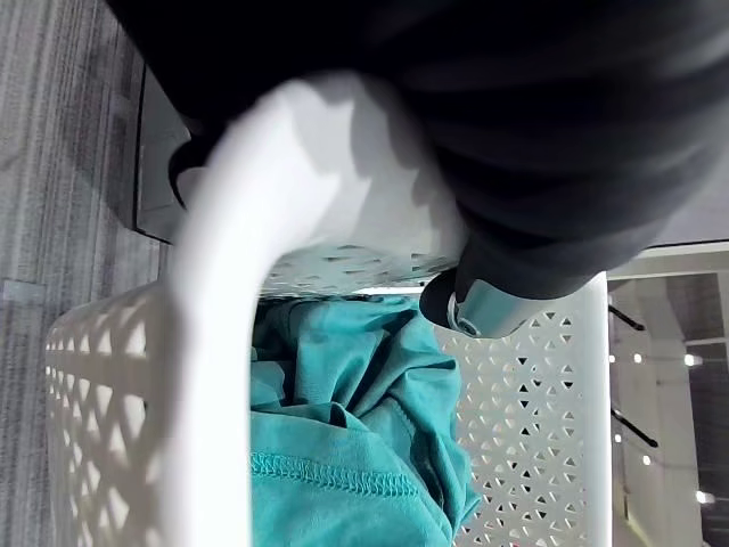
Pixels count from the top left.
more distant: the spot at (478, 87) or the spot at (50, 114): The spot at (50, 114)
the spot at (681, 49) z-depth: 1.7 inches
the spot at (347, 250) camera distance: 3.7 inches
